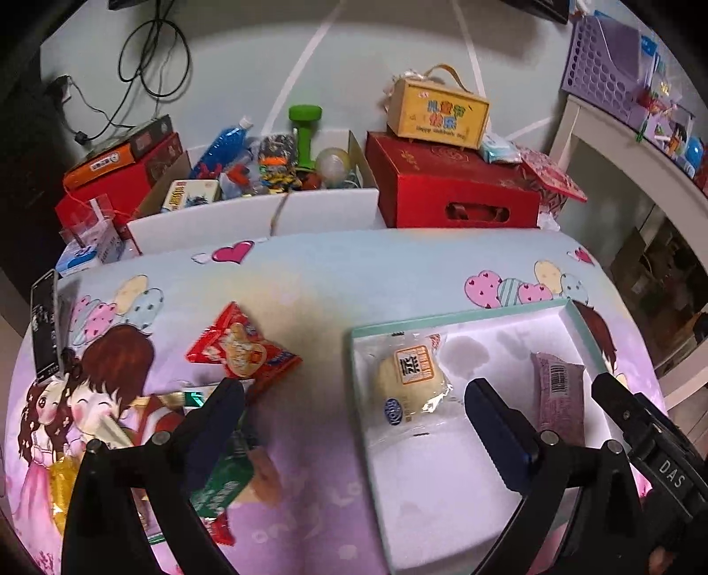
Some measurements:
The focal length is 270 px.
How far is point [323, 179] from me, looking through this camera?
approximately 451 mm
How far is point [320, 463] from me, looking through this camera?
approximately 191 mm
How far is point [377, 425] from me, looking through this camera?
approximately 188 mm
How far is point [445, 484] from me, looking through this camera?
approximately 178 mm
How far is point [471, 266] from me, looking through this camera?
approximately 336 mm
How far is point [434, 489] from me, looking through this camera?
approximately 177 mm
